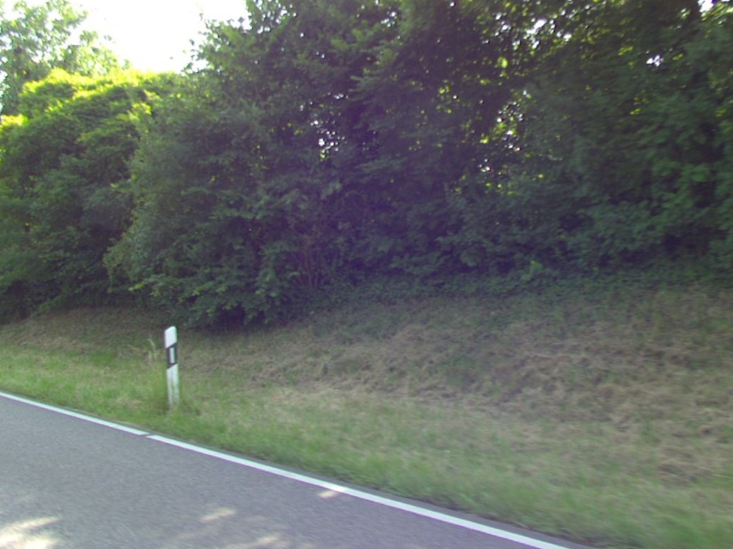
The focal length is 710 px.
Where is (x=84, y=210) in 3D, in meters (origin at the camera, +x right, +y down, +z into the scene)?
(-6.71, -1.49, 16.95)

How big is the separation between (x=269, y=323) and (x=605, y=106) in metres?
6.93

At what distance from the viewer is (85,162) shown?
16.9m

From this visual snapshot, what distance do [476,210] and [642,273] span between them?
2887 mm

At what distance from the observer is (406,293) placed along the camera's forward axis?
1293 centimetres

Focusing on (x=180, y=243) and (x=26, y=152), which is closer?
(x=180, y=243)

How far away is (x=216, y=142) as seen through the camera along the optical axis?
13756 mm

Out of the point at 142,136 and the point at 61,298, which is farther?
the point at 61,298

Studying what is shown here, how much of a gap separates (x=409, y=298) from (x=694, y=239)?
15.9 feet

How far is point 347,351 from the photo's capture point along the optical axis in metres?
11.8

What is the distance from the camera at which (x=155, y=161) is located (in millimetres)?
13773

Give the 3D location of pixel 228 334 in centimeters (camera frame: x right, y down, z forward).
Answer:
(-276, 118, 1434)

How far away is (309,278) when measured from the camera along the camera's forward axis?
1390 cm

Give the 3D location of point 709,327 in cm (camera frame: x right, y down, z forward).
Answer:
(415, 62, 870)

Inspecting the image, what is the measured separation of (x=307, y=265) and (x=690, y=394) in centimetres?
764

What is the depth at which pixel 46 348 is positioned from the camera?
17.7m

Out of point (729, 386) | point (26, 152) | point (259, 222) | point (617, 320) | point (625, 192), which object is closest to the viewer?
point (729, 386)

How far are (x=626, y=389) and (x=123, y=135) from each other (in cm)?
1271

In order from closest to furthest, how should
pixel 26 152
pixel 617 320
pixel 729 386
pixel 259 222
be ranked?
pixel 729 386 → pixel 617 320 → pixel 259 222 → pixel 26 152

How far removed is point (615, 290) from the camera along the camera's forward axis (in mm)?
10138

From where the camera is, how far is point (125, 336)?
55.1 feet

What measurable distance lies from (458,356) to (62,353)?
10.9m

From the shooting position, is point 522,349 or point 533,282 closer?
point 522,349
